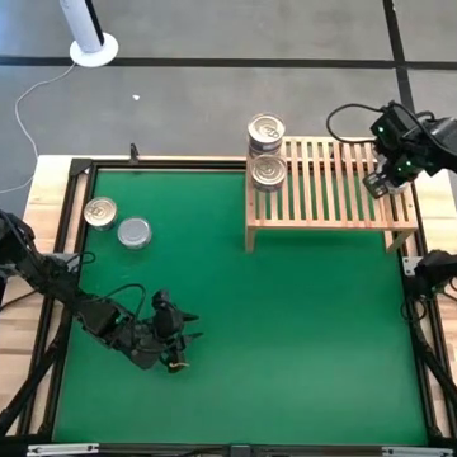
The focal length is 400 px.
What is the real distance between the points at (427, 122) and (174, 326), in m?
0.625
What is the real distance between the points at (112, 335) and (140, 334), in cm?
5.7
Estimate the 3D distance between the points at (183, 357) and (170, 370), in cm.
3.9
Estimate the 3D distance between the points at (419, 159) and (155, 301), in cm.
62.6
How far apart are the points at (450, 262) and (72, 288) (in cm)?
76.4
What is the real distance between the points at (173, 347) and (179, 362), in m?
0.042
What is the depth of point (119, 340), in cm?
79.1
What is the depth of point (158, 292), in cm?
91.5
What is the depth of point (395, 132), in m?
0.763
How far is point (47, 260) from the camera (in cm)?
68.8
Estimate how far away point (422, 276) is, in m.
0.922
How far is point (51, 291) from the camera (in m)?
0.705
